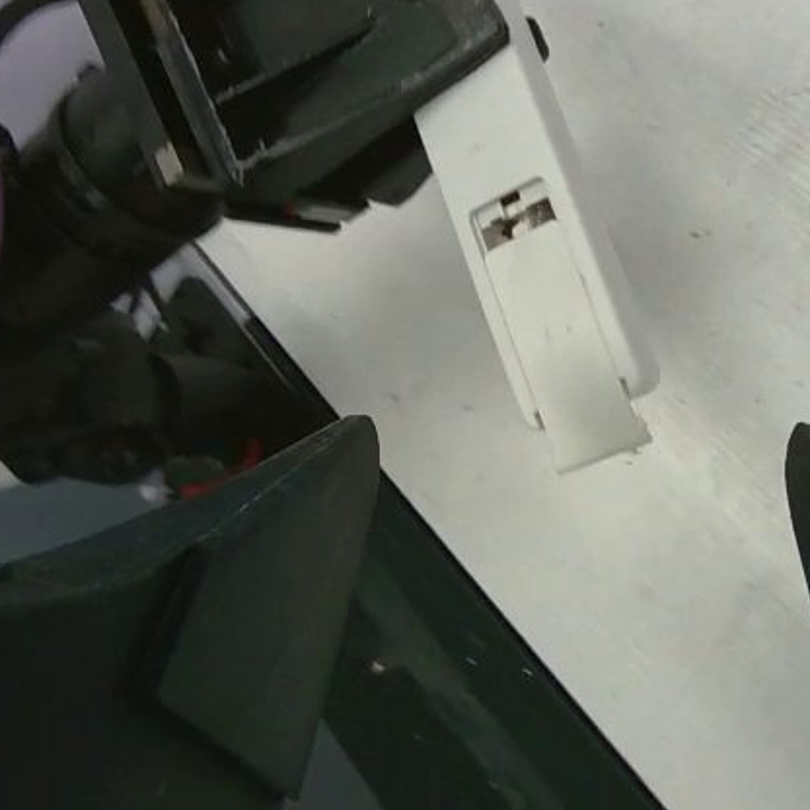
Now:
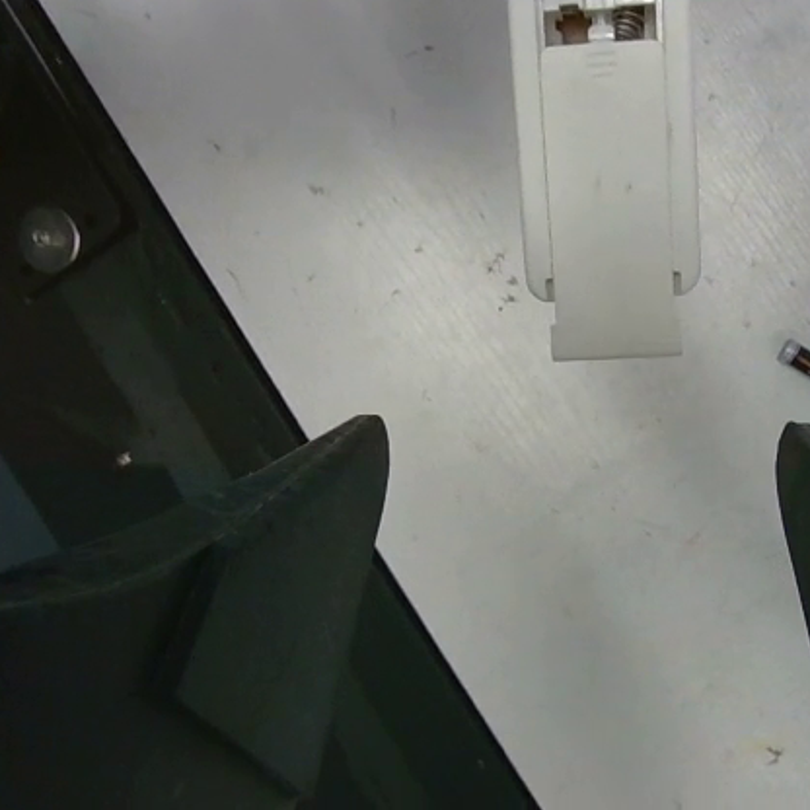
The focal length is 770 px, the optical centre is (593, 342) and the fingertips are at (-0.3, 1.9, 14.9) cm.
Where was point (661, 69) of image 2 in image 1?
[562, 238]
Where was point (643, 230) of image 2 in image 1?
[589, 356]
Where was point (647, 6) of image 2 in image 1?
[546, 199]
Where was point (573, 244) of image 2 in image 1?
[544, 382]
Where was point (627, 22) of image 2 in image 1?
[542, 213]
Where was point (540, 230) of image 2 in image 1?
[519, 380]
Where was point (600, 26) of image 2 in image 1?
[523, 224]
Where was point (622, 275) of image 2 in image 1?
[584, 393]
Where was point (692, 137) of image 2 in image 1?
[590, 278]
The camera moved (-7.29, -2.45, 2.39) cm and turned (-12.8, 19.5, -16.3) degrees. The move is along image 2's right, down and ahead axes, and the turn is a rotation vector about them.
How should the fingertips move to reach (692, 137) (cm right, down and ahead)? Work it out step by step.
Same point in image 1: (590, 278)
Lens distortion: small
Without the rotation = (590, 278) rotated by (12.8, -19.5, 16.3) degrees = (360, 52)
Parallax in x = 360 - 692 = -332 px
Pixels from centre = 360 - 593 = -233 px
Depth = (focal length · move right - pixels from centre · move ahead) / parallax = (770 · (-7.29) - (-233) · 2.39) / (-332) = (-5613.3 - (-556.87)) / (-332) = -5056.43 / (-332) = 15.2 cm
Right of the camera = (x - centre x) · depth / focal length = (692 - 593) · 15.2 / 770 = 2.0 cm
Down from the camera = (y - centre y) · depth / focal length = (137 - 342) · 15.2 / 770 = -4.0 cm
Offset = (right, down, depth) - fingertips = (2.0, -4.0, 15.2) - (-0.3, 1.9, 14.9) = (2.3, -5.9, 0.3) cm
Between the fingers? no
